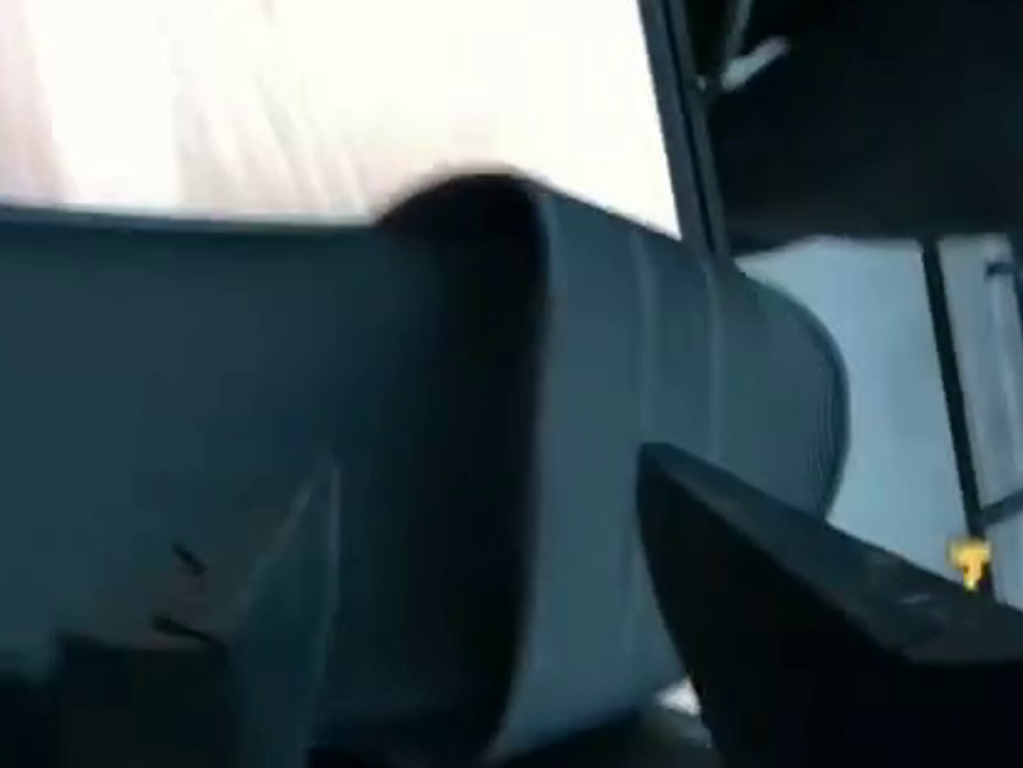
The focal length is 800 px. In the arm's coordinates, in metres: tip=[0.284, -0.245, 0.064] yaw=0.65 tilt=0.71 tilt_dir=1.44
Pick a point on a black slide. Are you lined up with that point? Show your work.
Black slide: pixel (30, 444)
Spot straight below the gripper: (301, 460)
Gap right in the image ≈ -0.050 m
Gap up in the image ≈ 0.003 m
Image right, in the arm's axes = (cos(yaw), sin(yaw)) = (cos(0.65), sin(0.65)) = (0.796, 0.605)
Image up, in the arm's axes = (-sin(yaw), cos(yaw)) = (-0.605, 0.796)
Move = gap right × image right + gap up × image up = -0.050 × (0.796, 0.605) + 0.003 × (-0.605, 0.796) = (-0.042, -0.028) m
New position = tip + move = (0.284, -0.245) + (-0.042, -0.028) = (0.242, -0.273) m
Length of the move = √((-0.042)² + (-0.028)²) = 0.050 m
Lined up (within 0.02 m)? 0.050 ≥ 0.02, so no
